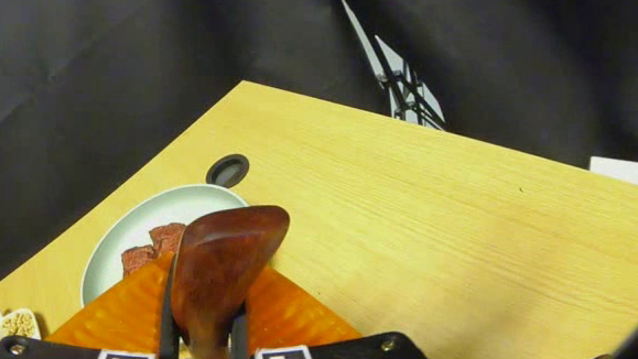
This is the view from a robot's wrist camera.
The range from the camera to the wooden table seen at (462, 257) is 9.6 inches.
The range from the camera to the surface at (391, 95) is 32.6 inches.
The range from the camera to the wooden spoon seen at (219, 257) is 3.3 inches.
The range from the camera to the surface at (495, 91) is 22.9 inches.
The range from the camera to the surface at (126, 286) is 4.2 inches.
